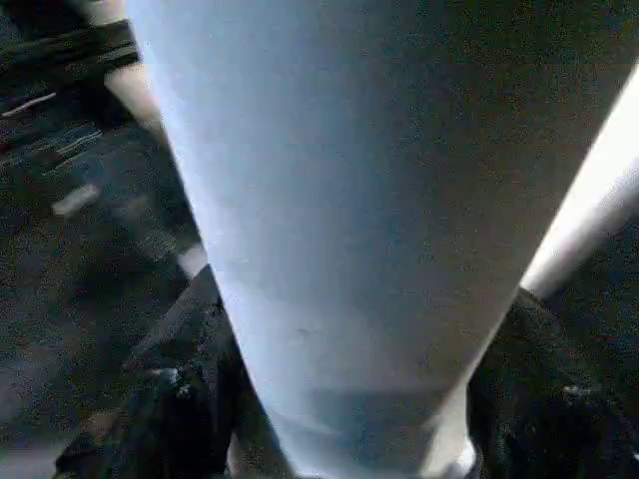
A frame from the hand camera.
<question>distance from camera to the spot at column 119, row 385? Use a full sentence.</question>
<answer>The spot at column 119, row 385 appears at a camera distance of 6.3cm.</answer>
<question>What's the camera's distance to the spot at column 130, row 400? Use a full sentence.</question>
<answer>In camera coordinates, the spot at column 130, row 400 has a depth of 6.1cm.</answer>
<question>Please determine how far apart the spot at column 130, row 400 and the spot at column 119, row 385 are. Use a full sentence.</question>
<answer>The distance from the spot at column 130, row 400 to the spot at column 119, row 385 is 0.4cm.</answer>
